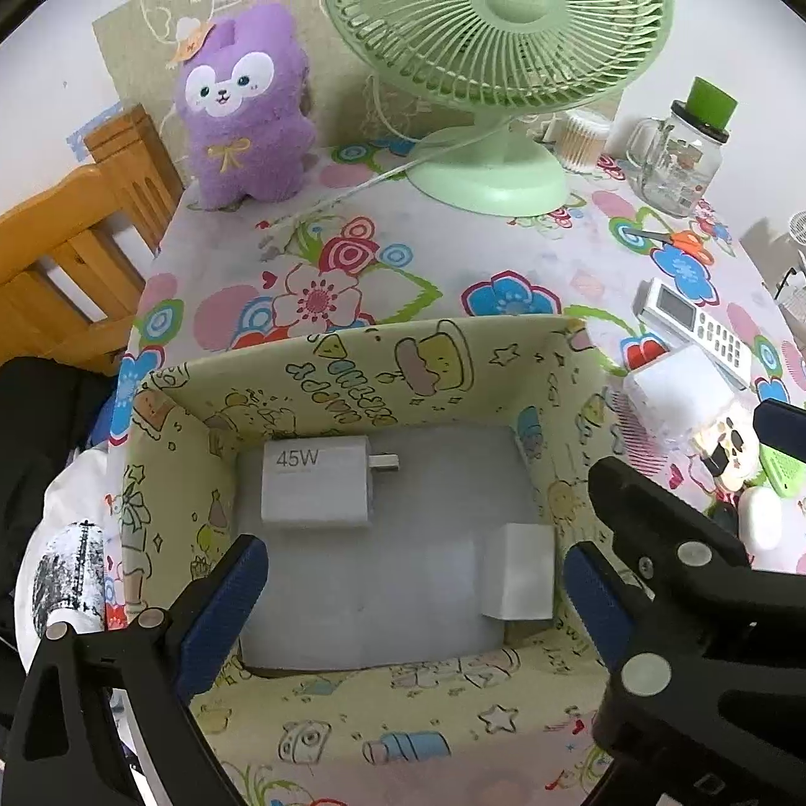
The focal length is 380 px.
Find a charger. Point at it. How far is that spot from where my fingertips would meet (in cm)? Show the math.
Where the fingertips would meet: pixel (412, 532), depth ≈ 13.1 cm
Charger: pixel (314, 482), depth ≈ 18.3 cm
Forward = object depth − fingertip depth = 18.3 − 13.1 = 5.2 cm
Right of the fingertips ≈ -4.8 cm
Down from the fingertips ≈ -1.0 cm
Straight-line distance = √(forward² + right² + down²) = √(5.2² + (-4.8)² + (-1.0)²) = 7.1 cm
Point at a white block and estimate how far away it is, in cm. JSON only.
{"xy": [518, 561], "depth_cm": 16.2}
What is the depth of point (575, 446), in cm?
15.1
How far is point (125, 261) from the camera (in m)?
0.403
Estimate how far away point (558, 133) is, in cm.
31.7
